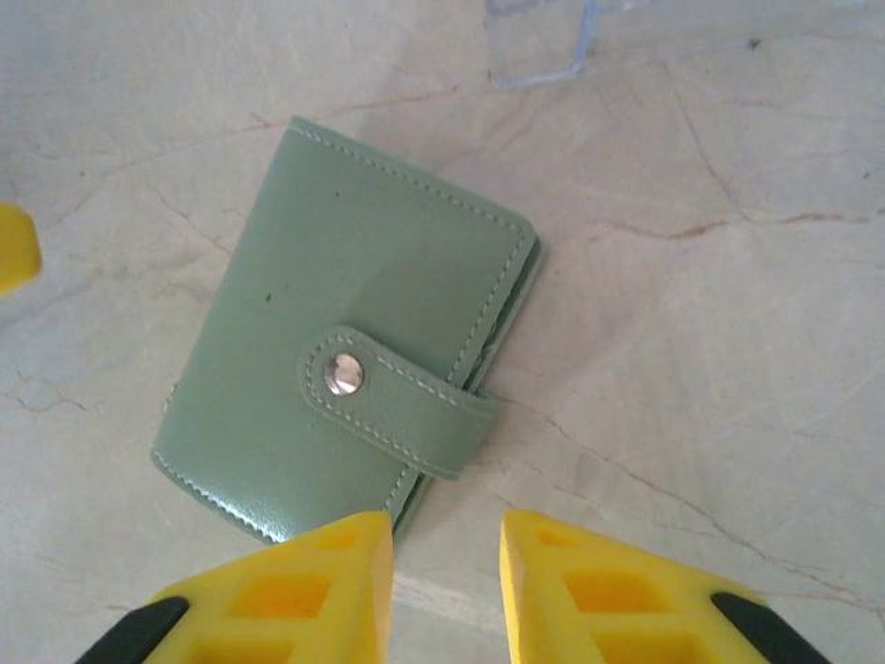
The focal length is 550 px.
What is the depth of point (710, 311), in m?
0.126
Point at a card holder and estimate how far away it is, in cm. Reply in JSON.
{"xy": [374, 287], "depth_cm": 13.1}
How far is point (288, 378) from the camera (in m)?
0.138
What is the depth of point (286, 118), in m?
0.164
